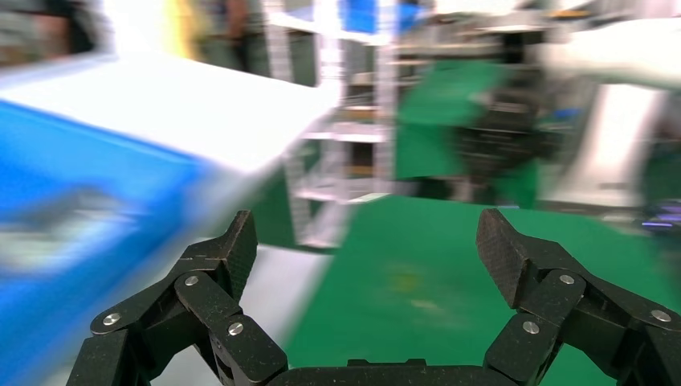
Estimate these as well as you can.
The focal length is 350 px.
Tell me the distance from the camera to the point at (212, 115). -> 2.1 ft
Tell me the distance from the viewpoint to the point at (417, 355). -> 1.6 ft
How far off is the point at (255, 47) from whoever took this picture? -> 10.2 ft
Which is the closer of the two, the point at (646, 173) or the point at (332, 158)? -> The point at (332, 158)
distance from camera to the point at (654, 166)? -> 8.0 ft
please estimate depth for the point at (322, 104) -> 2.1 ft
